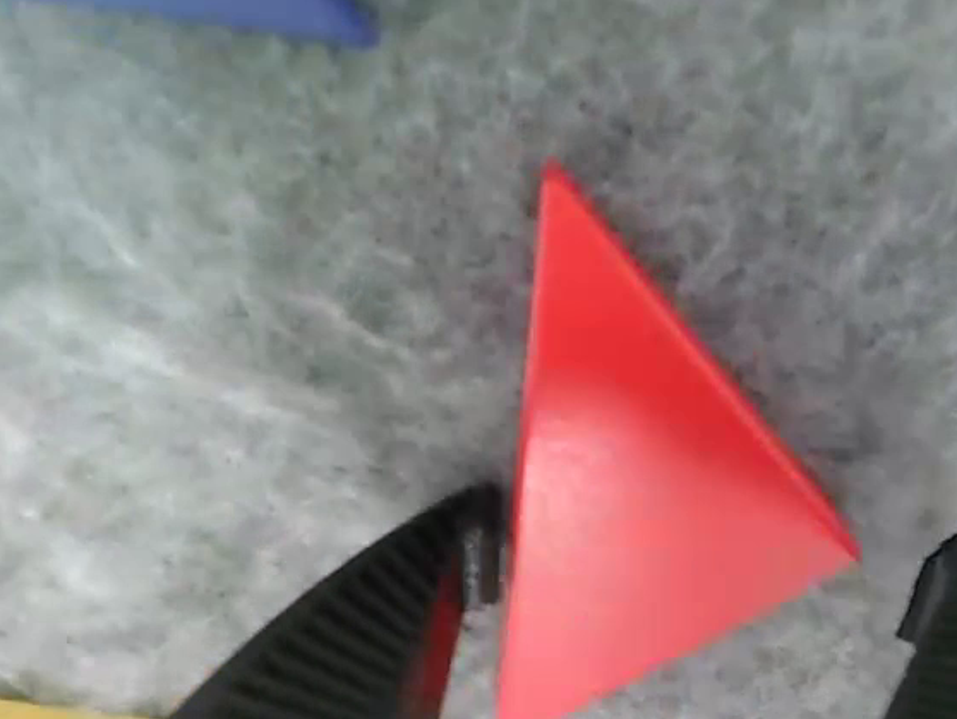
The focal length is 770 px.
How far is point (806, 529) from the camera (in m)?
0.108
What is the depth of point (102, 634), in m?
0.130
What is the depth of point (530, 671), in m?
0.123
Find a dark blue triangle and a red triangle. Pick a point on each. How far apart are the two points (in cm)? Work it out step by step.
Dark blue triangle: pixel (299, 4), depth ≈ 7.8 cm
Red triangle: pixel (668, 519), depth ≈ 10.8 cm
Gap in the image plane ≈ 7.0 cm
Depth gap = 10.8 - 7.8 = 3.0 cm
Straight-line distance = √(gap in the image plane² + depth gap²) = √(7.0² + 3.0²) = 7.6 cm
